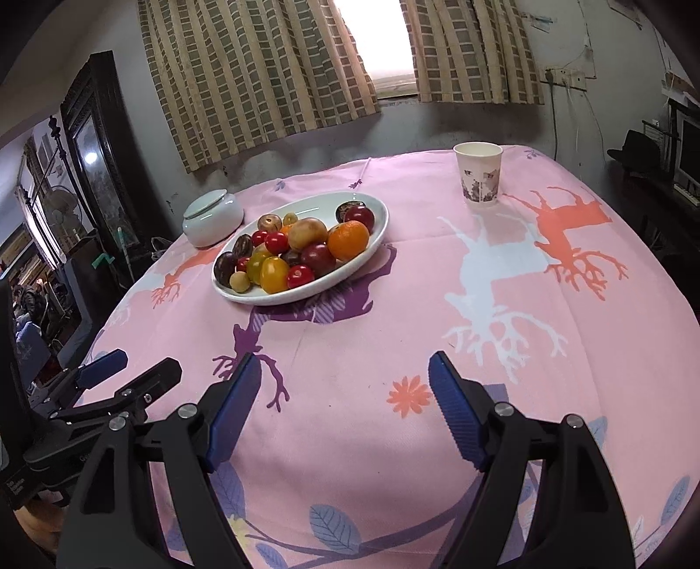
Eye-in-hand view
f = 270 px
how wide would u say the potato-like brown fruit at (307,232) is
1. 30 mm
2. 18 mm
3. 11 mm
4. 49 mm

1

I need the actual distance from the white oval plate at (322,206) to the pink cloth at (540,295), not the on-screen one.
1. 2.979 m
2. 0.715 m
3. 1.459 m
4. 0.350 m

4

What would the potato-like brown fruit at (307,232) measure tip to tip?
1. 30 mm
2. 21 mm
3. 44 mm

3

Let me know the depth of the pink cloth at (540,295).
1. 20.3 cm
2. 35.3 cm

1

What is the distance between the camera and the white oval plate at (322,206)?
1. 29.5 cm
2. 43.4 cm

2

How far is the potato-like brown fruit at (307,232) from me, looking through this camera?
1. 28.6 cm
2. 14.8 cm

1

